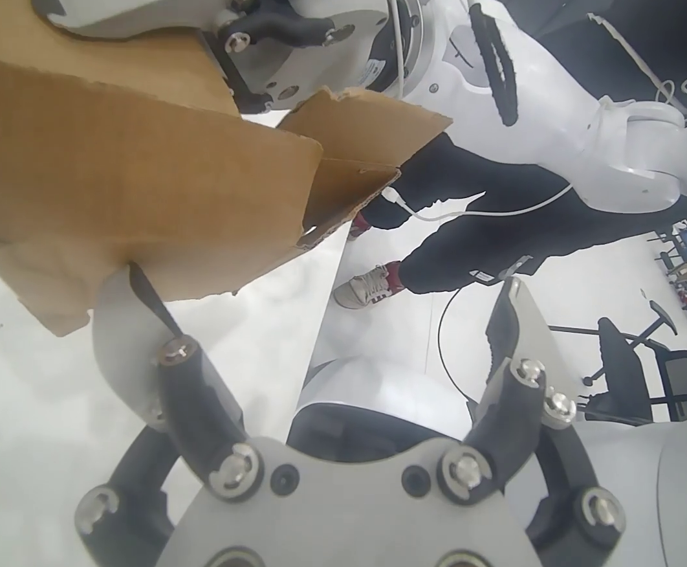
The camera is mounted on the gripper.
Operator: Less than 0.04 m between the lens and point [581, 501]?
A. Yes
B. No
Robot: B
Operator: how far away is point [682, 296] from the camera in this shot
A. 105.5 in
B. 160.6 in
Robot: B
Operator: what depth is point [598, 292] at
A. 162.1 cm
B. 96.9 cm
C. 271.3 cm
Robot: C
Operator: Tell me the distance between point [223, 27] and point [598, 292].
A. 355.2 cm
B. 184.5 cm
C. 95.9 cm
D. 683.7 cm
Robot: A
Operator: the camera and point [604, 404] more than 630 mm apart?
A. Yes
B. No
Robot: A
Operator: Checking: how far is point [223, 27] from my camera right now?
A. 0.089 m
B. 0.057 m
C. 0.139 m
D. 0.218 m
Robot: A
